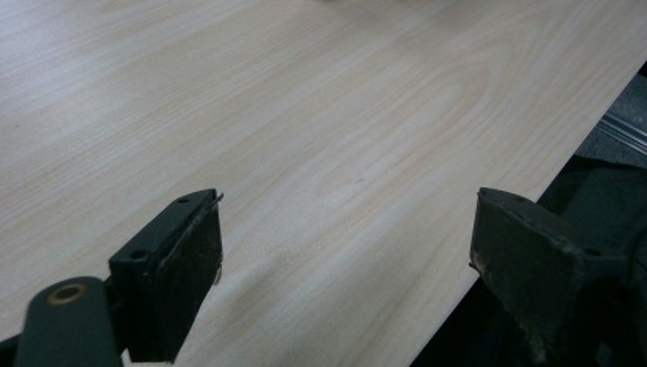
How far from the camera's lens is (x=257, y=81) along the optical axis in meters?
0.175

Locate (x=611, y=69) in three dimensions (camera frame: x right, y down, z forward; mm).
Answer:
(168, -66, 197)

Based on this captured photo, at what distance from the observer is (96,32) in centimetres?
18.8

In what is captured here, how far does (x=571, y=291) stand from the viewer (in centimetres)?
6.3

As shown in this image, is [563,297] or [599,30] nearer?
[563,297]

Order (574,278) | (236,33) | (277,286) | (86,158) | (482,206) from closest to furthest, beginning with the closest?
(574,278)
(482,206)
(277,286)
(86,158)
(236,33)

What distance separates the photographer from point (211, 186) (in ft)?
0.461

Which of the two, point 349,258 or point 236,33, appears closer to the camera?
point 349,258

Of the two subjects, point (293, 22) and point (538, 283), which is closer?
point (538, 283)

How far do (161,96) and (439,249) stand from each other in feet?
0.481

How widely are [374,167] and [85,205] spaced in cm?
11.9

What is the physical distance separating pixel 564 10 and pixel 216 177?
25.1 cm

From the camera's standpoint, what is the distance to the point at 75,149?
0.480 ft

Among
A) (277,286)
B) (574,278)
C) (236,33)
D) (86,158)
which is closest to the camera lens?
(574,278)

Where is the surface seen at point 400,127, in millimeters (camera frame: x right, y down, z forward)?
(37, -27, 164)

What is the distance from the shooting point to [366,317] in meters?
0.118

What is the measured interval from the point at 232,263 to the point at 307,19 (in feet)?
0.505

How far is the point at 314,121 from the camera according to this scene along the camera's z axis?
16.3cm

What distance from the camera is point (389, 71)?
185 millimetres

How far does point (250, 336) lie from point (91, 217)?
78 millimetres

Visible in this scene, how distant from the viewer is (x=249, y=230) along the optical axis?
132 mm

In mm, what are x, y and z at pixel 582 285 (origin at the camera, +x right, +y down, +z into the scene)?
(47, 18, 61)

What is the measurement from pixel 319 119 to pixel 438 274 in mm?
87
